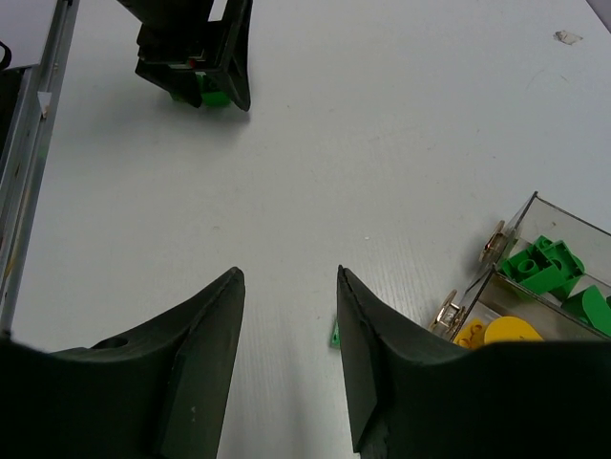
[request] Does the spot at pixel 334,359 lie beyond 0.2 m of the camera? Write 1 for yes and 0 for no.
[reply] 1
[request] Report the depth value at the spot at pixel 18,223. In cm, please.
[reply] I'd say 40.6 cm.
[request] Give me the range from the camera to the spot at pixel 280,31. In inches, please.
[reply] Close to 19.8 in.
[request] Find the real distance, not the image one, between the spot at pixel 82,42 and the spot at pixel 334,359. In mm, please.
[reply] The distance is about 557 mm.
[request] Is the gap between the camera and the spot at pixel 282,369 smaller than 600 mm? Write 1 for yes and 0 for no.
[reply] 1
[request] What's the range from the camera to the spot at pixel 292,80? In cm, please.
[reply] The spot at pixel 292,80 sits about 46.3 cm away.
